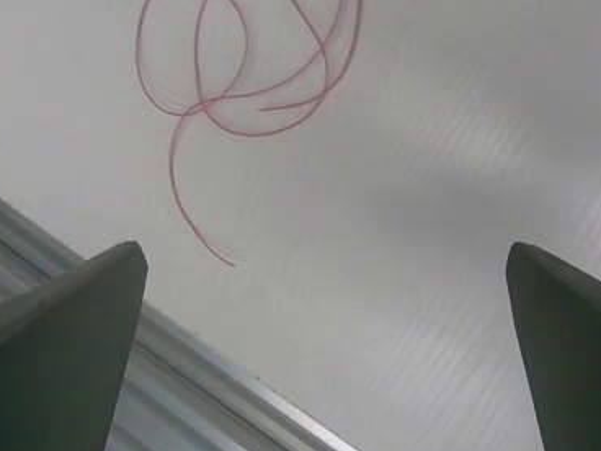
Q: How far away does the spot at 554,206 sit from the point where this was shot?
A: About 309 mm
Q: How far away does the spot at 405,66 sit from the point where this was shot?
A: About 325 mm
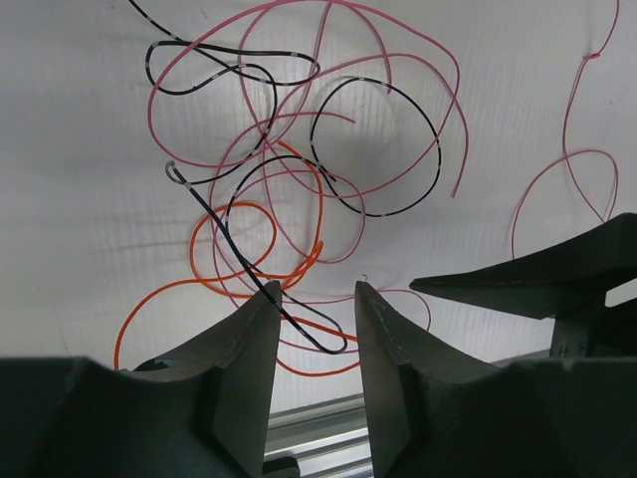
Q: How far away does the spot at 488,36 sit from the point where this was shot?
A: About 228 mm
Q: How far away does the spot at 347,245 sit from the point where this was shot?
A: About 254 mm
